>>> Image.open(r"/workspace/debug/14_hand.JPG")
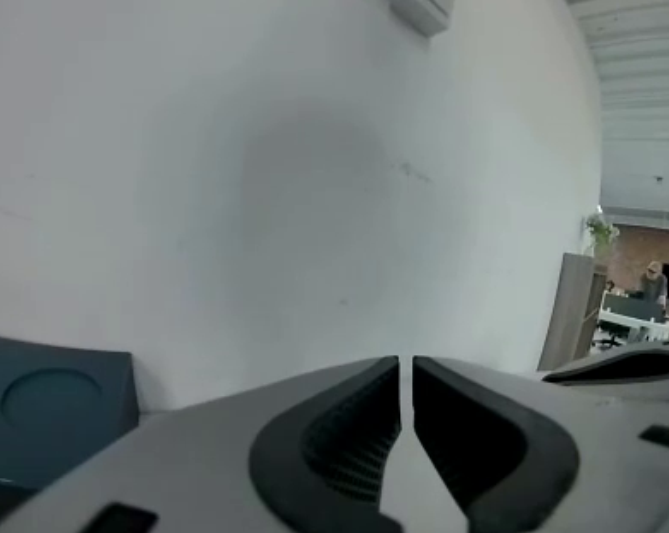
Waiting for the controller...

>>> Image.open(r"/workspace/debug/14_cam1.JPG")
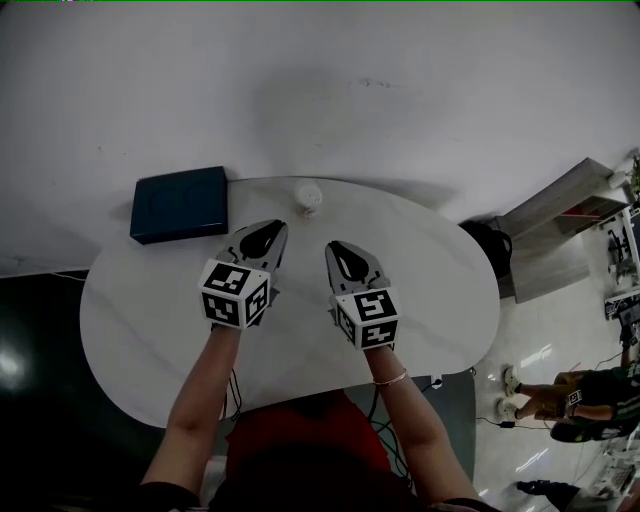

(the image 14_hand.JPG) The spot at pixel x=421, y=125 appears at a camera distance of 31.7 centimetres.
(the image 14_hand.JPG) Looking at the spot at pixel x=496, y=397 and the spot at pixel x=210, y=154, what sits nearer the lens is the spot at pixel x=496, y=397.
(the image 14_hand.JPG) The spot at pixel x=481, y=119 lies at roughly 37.7 centimetres from the camera.
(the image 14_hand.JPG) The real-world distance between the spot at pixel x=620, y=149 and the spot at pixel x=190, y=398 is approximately 416.7 centimetres.
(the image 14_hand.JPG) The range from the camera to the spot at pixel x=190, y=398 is 26.0 centimetres.
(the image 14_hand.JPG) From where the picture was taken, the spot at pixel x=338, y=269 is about 30.9 centimetres away.
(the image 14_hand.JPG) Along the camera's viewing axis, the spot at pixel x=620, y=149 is 171.7 centimetres out.
